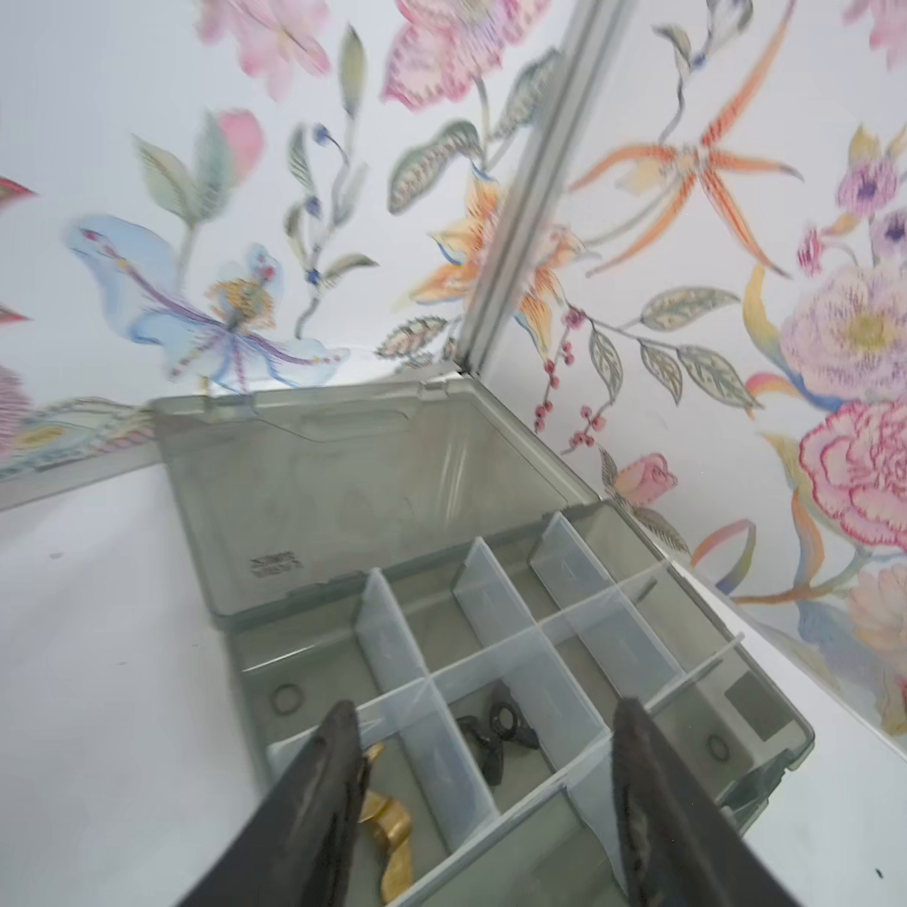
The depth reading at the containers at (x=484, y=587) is 0.32 m.
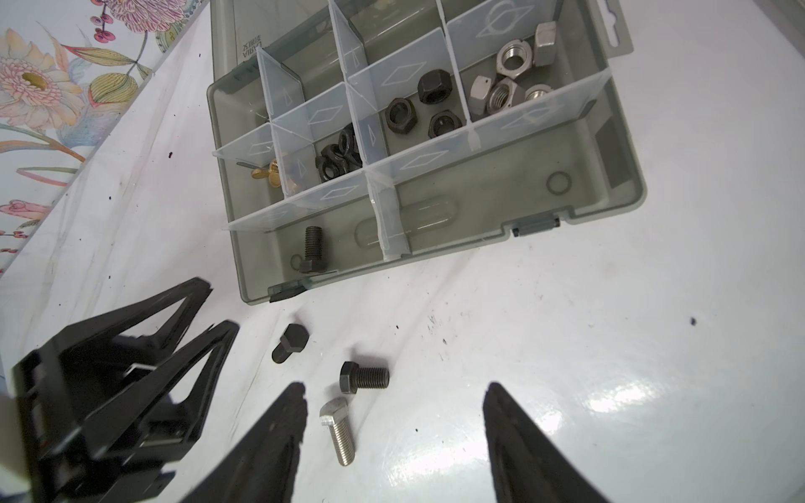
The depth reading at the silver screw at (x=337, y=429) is 0.25 m.
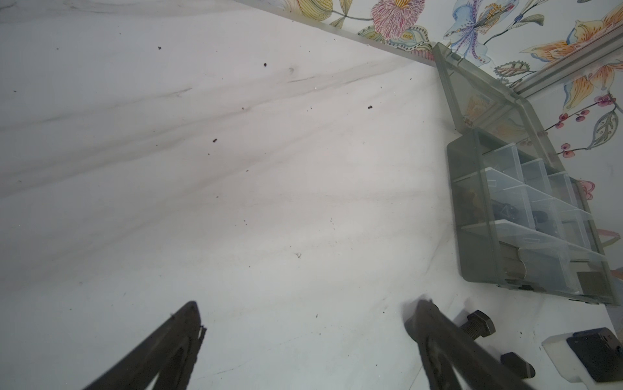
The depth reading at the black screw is 0.24 m.
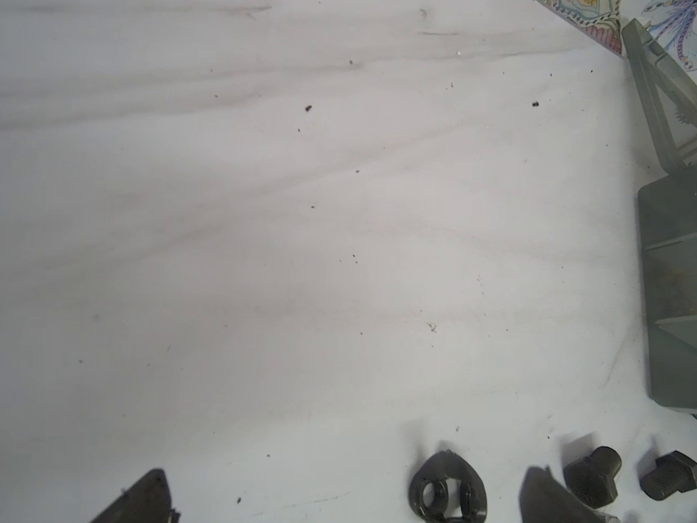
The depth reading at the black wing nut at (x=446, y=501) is 0.17 m.
